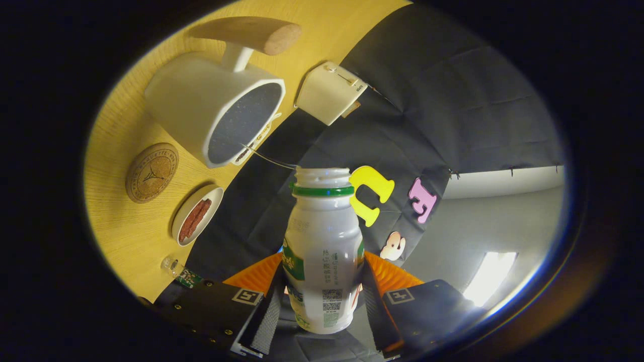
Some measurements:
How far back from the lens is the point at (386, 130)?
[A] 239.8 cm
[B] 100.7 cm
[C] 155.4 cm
[B] 100.7 cm
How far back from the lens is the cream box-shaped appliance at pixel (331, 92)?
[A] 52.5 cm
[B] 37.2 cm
[B] 37.2 cm
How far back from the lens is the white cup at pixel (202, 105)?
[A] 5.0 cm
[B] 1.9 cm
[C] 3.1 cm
[A] 5.0 cm
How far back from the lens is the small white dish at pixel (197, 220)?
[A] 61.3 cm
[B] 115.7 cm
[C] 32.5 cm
[C] 32.5 cm
